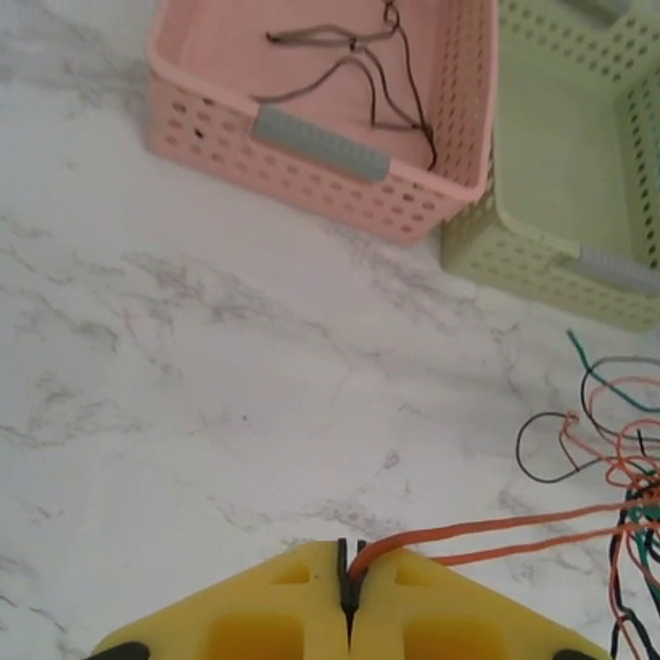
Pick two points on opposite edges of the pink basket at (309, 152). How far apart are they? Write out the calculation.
True span ≈ 21.5 cm
Edges: (150, 121), (491, 121)
Span in the image = 491 - 150 = 341 px
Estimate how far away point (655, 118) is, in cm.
56.3
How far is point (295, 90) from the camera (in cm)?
45.8
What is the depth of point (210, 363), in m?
0.370
